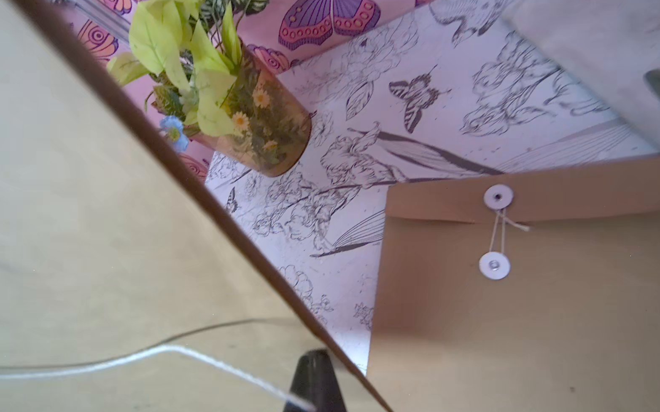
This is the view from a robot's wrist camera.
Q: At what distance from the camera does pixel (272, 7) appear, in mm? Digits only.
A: 524
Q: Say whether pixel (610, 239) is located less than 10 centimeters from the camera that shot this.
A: no
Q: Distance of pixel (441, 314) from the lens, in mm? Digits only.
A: 293
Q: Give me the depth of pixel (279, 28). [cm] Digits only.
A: 56.4
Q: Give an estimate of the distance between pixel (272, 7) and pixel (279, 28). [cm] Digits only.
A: 4.2
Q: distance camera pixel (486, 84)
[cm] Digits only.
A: 34.6
